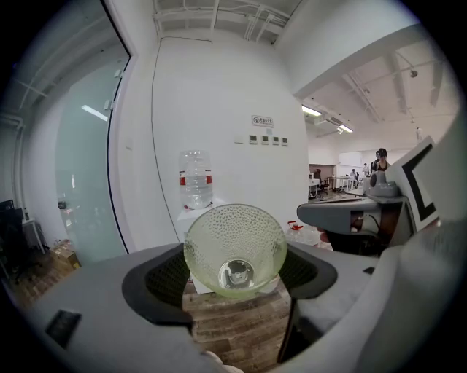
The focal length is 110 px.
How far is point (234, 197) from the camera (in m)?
1.107
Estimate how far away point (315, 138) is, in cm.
434.7
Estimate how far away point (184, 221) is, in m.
0.727
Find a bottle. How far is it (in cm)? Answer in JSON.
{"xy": [193, 162], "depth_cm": 76.0}
